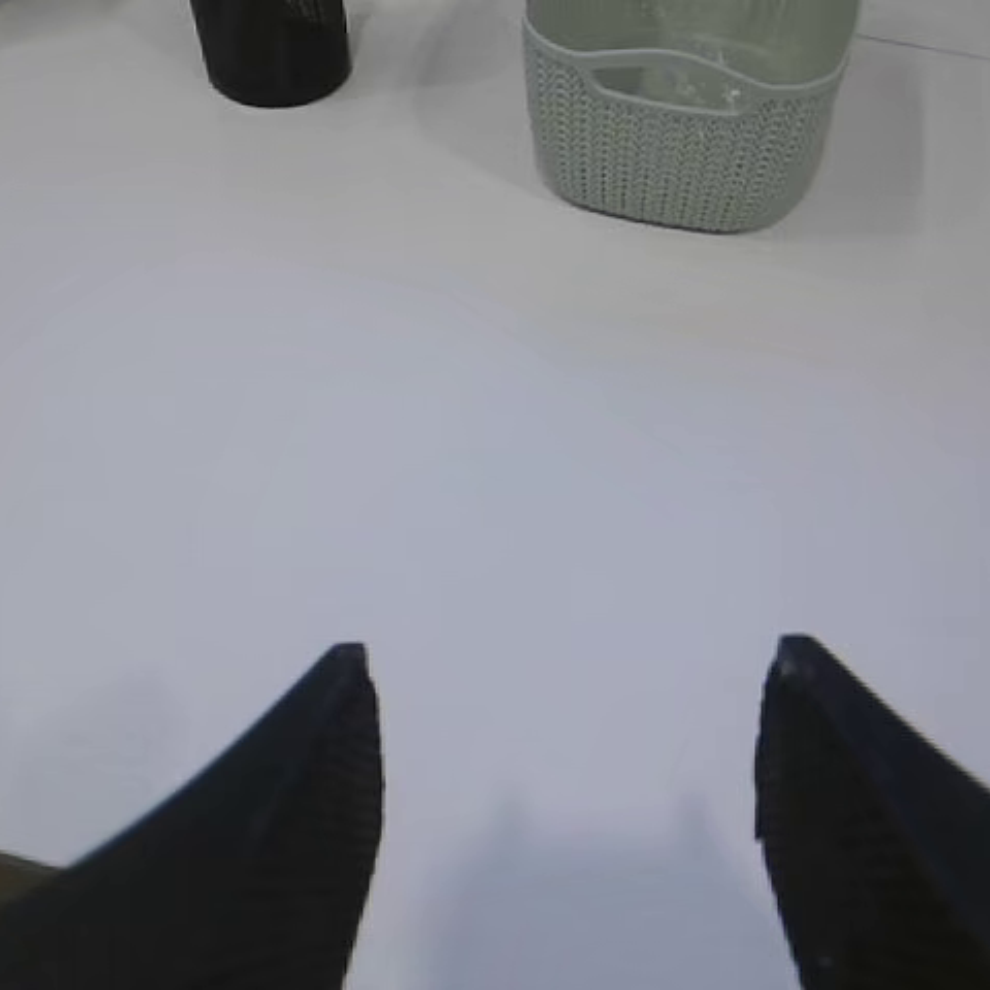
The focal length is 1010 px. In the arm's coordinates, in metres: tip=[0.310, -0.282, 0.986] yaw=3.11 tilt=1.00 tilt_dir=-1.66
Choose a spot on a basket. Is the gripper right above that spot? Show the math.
Basket: pixel (679, 112)
Going straight down, the gripper lands at: (496, 933)
Gap right in the picture: about 0.073 m
Gap up in the picture: about 0.327 m
Picture right, in the arm's axes = (cos(yaw), sin(yaw)) = (cos(3.11), sin(3.11)) = (-1.000, 0.032)
Picture up, in the arm's axes = (-sin(yaw), cos(yaw)) = (-0.032, -1.000)
Move = gap right * picture right + gap up * picture up = 0.073 * (-1.000, 0.032) + 0.327 * (-0.032, -1.000) = (-0.083, -0.325) m
Target = tip + move = (0.310, -0.282) + (-0.083, -0.325) = (0.227, -0.607) m
Length of the move = sqrt((-0.083)^2 + (-0.325)^2) = 0.335 m
Lined up (within 0.02 m)? 0.335 >= 0.02, so no
